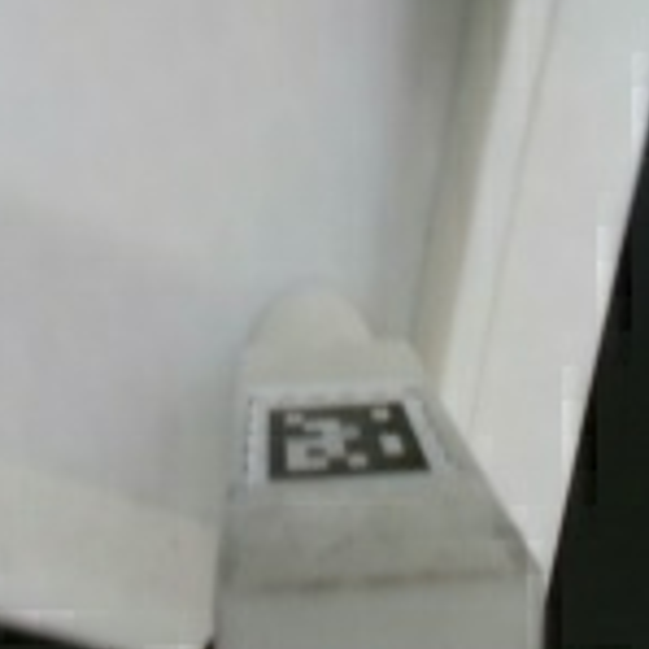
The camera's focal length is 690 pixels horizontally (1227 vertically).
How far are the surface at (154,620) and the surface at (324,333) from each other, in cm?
4.7 centimetres
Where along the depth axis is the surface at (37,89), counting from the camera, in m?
0.138 metres
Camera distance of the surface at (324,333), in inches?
5.7 inches
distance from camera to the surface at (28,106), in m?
0.139 metres
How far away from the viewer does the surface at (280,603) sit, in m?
0.060 metres
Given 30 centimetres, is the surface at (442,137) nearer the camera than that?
yep
